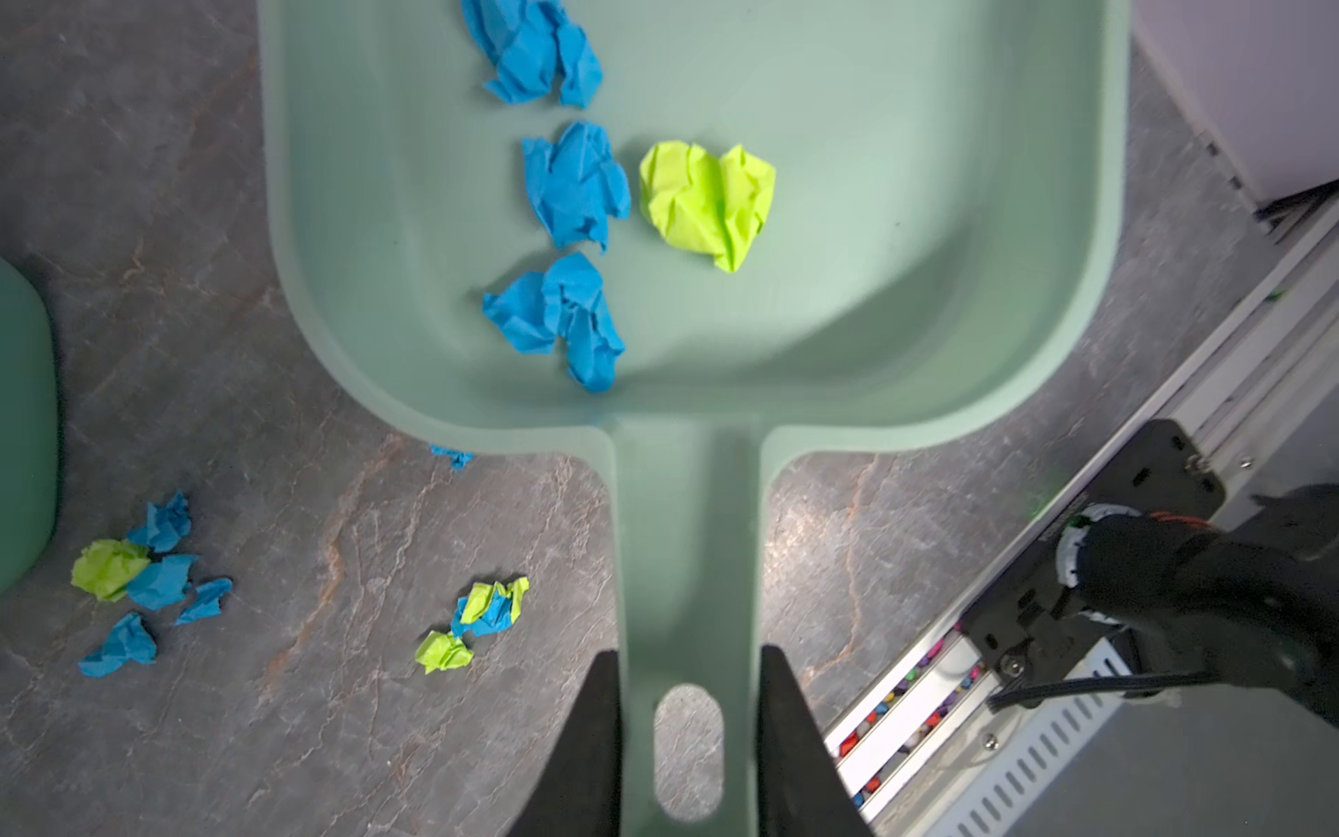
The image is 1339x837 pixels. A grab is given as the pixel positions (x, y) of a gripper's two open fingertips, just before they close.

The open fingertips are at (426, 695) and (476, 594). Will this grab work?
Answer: No

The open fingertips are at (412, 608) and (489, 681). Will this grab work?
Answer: Yes

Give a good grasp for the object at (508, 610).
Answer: [[421, 674], [523, 559]]

